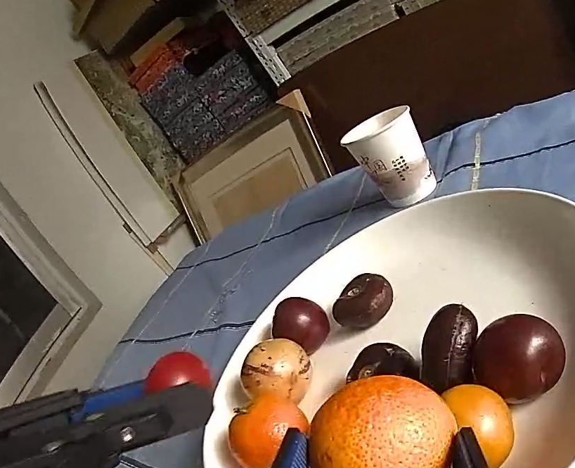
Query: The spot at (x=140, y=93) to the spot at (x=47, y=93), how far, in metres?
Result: Looks like 0.411 m.
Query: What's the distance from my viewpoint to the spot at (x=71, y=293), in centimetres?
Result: Approximately 143.3 cm.
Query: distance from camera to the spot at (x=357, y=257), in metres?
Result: About 0.323 m.
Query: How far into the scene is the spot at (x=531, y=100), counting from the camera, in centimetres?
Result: I'd estimate 100.1 cm.
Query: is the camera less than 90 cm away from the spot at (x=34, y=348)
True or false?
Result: false
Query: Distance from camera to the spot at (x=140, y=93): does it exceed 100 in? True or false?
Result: false
